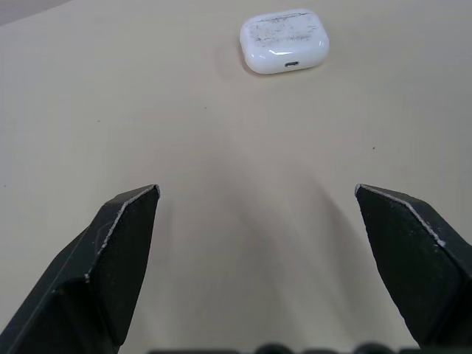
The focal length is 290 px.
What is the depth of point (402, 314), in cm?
7.5
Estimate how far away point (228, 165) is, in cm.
13.4
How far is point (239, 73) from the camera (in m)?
0.16
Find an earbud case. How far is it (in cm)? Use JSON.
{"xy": [284, 40], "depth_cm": 15.8}
